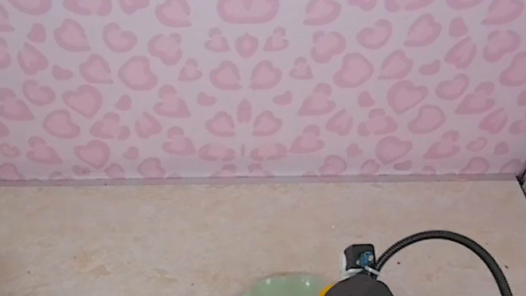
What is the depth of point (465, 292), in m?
1.063
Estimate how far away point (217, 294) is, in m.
1.062
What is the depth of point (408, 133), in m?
1.190
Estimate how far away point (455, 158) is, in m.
1.233
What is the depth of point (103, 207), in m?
1.211
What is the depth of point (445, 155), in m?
1.222
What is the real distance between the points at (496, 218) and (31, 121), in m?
0.941
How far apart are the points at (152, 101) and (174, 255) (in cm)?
29.3
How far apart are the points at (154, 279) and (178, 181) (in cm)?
26.7
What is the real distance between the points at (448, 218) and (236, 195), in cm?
42.7
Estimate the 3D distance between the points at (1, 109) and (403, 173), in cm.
82.5
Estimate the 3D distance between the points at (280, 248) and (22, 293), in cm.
47.8
